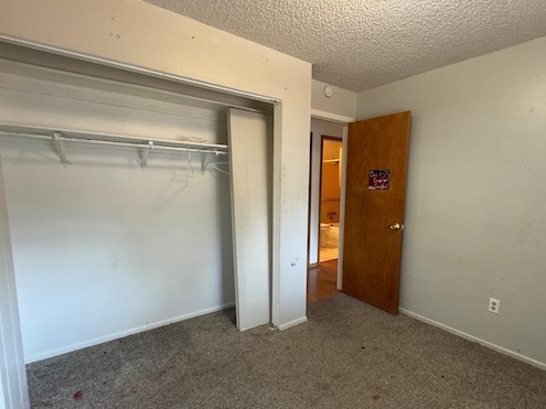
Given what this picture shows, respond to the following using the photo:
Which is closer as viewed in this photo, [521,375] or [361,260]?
[521,375]

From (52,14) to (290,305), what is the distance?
2.52 meters

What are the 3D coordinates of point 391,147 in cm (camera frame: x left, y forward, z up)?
(-120, 275, 57)

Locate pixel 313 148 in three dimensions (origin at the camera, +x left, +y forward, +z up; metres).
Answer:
(-0.67, 4.41, 0.87)

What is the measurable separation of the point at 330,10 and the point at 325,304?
2664 millimetres

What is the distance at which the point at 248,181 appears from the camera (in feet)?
8.49

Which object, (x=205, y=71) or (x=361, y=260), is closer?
(x=205, y=71)

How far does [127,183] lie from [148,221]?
35 cm

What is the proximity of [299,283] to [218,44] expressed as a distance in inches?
81.0

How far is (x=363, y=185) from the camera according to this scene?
10.0ft

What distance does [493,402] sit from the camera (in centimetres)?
155

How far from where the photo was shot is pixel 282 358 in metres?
2.09

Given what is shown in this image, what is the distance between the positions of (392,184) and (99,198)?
2.59 metres

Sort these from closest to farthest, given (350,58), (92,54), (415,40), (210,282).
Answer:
1. (92,54)
2. (415,40)
3. (350,58)
4. (210,282)

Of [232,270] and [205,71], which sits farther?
[232,270]

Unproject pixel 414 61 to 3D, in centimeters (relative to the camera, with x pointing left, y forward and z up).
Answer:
(-122, 236, 122)

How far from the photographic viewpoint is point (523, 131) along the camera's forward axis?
1.95 meters

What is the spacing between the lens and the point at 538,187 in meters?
1.87

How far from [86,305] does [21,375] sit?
774 mm

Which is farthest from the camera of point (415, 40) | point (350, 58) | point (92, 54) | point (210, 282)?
point (210, 282)

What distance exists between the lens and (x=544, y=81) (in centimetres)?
185

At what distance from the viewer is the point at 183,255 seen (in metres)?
2.71

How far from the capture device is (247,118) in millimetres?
2587
